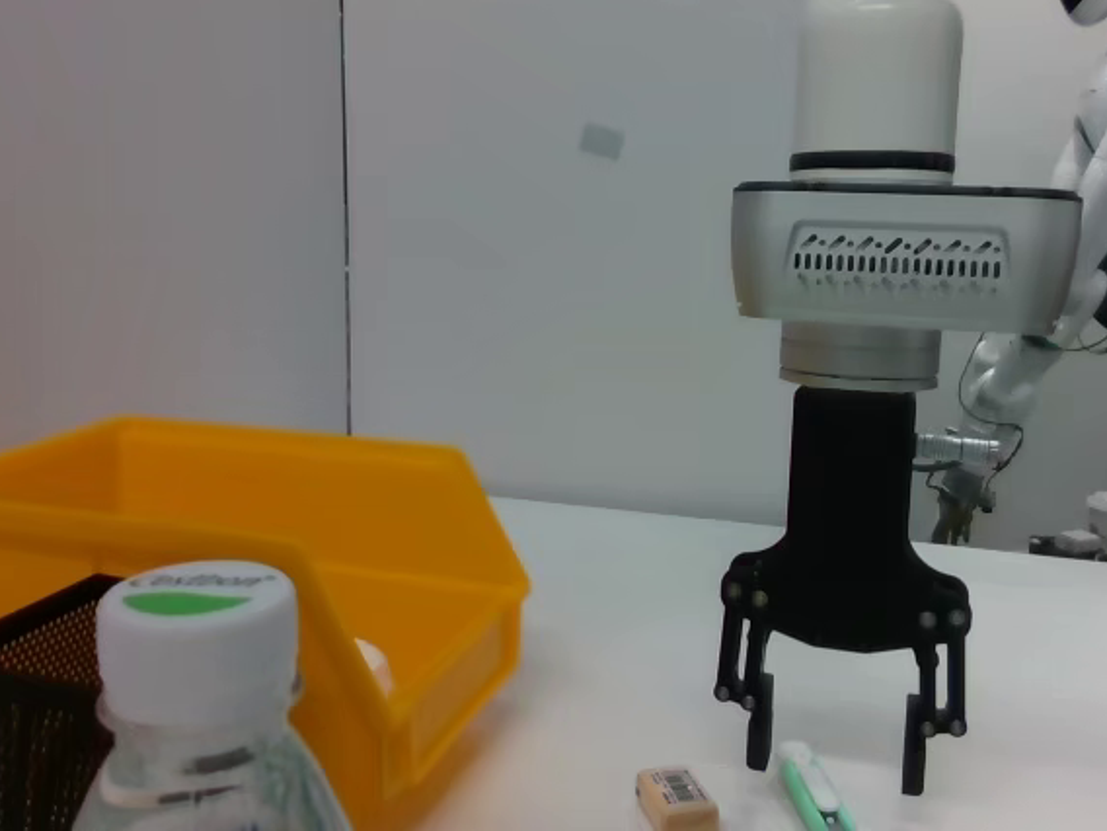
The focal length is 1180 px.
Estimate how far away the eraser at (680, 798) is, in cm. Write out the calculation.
True size ≈ 2.9 cm
Opposite edges: (638, 798), (710, 798)
Size in the image = 710 - 638 = 72 px
Distance from the camera = focal length · true size / size in the image = 1180 · 2.9 / 72 = 47.5 cm
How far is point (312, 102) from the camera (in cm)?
84.8
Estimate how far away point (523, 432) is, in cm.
89.0
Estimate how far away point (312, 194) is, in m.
0.857
